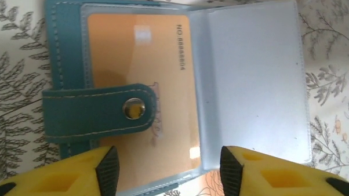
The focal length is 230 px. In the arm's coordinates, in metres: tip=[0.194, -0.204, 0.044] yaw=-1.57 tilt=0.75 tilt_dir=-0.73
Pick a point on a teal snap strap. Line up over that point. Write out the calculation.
Teal snap strap: at (94, 111)
Spot straight below the gripper: (144, 145)
Gap right in the picture ≈ -0.027 m
Gap up in the picture ≈ 0.019 m
Picture right, in the arm's axes = (cos(yaw), sin(yaw)) = (cos(-1.57), sin(-1.57)) = (0.001, -1.000)
Picture up, in the arm's axes = (-sin(yaw), cos(yaw)) = (1.000, 0.001)
Move = gap right × picture right + gap up × picture up = -0.027 × (0.001, -1.000) + 0.019 × (1.000, 0.001) = (0.019, 0.027) m
New position = tip + move = (0.194, -0.204) + (0.019, 0.027) = (0.213, -0.177) m
Distance to move = √(0.019² + 0.027²) = 0.033 m
Lined up to begin with (within 0.02 m)? 0.033 ≥ 0.02, so no
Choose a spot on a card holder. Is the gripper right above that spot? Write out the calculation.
Card holder: at (250, 79)
Spot straight below the gripper: (144, 145)
Gap right in the picture ≈ 0.071 m
Gap up in the picture ≈ 0.034 m
Picture right, in the arm's axes = (cos(yaw), sin(yaw)) = (cos(-1.57), sin(-1.57)) = (0.001, -1.000)
Picture up, in the arm's axes = (-sin(yaw), cos(yaw)) = (1.000, 0.001)
Move = gap right × picture right + gap up × picture up = 0.071 × (0.001, -1.000) + 0.034 × (1.000, 0.001) = (0.034, -0.071) m
New position = tip + move = (0.194, -0.204) + (0.034, -0.071) = (0.228, -0.275) m
Distance to move = √(0.034² + (-0.071)²) = 0.079 m
Lined up (within 0.02 m)? 0.079 ≥ 0.02, so no
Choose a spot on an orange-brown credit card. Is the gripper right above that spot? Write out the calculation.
Orange-brown credit card: at (134, 62)
Spot straight below the gripper: (144, 145)
Gap right in the picture ≈ -0.006 m
Gap up in the picture ≈ 0.042 m
Picture right, in the arm's axes = (cos(yaw), sin(yaw)) = (cos(-1.57), sin(-1.57)) = (0.001, -1.000)
Picture up, in the arm's axes = (-sin(yaw), cos(yaw)) = (1.000, 0.001)
Move = gap right × picture right + gap up × picture up = -0.006 × (0.001, -1.000) + 0.042 × (1.000, 0.001) = (0.042, 0.006) m
New position = tip + move = (0.194, -0.204) + (0.042, 0.006) = (0.236, -0.198) m
Distance to move = √(0.042² + 0.006²) = 0.042 m
Lined up (within 0.02 m)? 0.042 ≥ 0.02, so no
